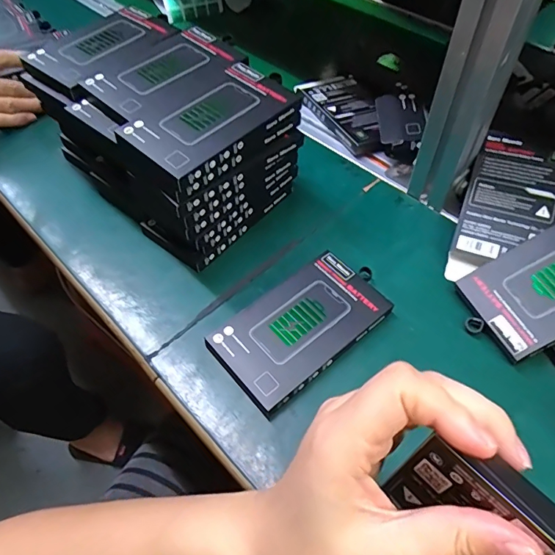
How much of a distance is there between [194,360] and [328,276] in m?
0.130

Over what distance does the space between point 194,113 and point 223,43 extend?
0.120 m

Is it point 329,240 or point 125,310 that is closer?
point 125,310

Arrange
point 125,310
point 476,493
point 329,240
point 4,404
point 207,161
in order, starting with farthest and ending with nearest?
point 4,404 > point 329,240 > point 125,310 > point 207,161 > point 476,493

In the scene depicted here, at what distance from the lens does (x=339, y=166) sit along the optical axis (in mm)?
472

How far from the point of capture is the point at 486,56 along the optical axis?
31.7 cm

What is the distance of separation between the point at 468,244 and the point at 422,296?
0.060 metres

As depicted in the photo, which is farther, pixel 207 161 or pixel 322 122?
pixel 322 122

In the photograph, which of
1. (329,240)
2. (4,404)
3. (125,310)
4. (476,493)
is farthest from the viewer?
(4,404)

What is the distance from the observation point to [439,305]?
1.219 ft

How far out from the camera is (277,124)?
36.0 cm

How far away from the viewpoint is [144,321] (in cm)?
36.8

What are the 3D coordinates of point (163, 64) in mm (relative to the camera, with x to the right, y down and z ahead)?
(-103, -193, 399)

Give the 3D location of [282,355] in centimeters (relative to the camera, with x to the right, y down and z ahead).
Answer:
(0.4, 5.9, 33.0)

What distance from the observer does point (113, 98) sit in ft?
1.223

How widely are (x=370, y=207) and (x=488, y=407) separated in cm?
29.3

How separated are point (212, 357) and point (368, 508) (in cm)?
19.3

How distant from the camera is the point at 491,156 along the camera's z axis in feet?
1.334

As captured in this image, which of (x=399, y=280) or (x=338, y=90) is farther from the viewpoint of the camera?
(x=338, y=90)

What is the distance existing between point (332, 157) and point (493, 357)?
0.259 meters

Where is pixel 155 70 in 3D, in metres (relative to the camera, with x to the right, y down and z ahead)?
(-0.109, -0.184, 0.392)

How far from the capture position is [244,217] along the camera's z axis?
407 mm

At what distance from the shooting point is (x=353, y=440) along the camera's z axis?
169mm
